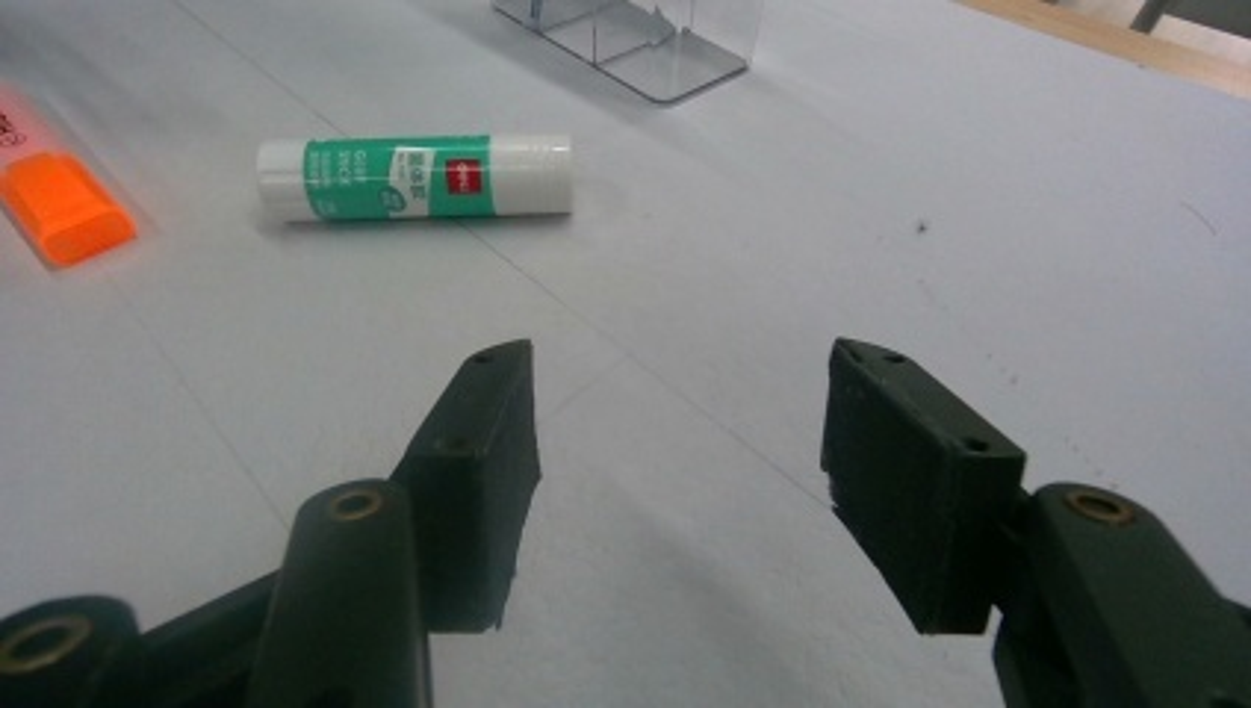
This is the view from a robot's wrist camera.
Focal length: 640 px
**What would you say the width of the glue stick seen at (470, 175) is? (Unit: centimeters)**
2.3

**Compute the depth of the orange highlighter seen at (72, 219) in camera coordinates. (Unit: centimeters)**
19.1

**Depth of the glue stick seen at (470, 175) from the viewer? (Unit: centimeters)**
19.8

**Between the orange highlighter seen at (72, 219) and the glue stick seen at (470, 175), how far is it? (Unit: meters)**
0.119

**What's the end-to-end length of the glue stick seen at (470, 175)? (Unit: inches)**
3.7

